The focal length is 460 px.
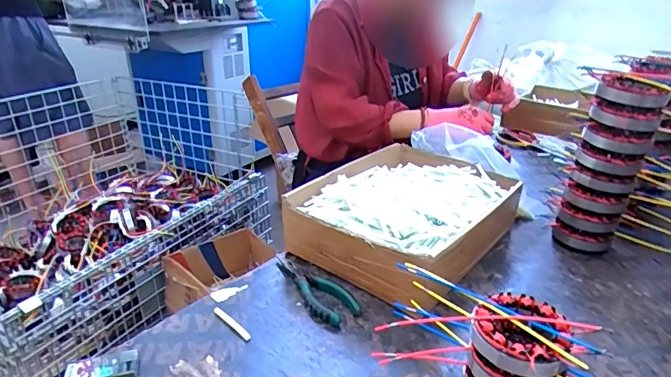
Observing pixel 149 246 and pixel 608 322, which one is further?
pixel 149 246

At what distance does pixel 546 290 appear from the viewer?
2.023 ft

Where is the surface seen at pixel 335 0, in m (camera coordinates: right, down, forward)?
(-0.001, -0.399, 0.973)

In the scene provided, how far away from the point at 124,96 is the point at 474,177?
1.355 m

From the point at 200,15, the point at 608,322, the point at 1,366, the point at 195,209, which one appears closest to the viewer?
the point at 608,322

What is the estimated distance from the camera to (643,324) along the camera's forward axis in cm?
56.8

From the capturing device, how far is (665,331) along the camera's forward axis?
0.558 m

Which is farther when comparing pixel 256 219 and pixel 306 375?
pixel 256 219

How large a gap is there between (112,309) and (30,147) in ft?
2.408

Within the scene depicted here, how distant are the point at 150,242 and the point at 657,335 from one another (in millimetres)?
1020

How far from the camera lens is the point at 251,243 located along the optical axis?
4.108 feet

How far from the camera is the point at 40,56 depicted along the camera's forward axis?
1.753 m

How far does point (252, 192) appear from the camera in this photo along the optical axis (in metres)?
1.420

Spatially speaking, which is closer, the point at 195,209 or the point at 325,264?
the point at 325,264

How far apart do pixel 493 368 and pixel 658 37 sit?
1867 mm

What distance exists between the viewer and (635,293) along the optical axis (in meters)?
0.622

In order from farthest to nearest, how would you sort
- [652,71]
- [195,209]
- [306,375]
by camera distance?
[195,209] > [652,71] > [306,375]

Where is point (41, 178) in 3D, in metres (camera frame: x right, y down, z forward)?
(-1.020, -0.033, 1.592)

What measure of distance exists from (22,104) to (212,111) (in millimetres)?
567

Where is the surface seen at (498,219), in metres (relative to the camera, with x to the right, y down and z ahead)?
(0.235, 0.044, 0.661)

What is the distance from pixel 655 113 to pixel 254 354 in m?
0.596

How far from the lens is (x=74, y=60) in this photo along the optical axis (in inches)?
79.08

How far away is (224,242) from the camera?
121.7 cm
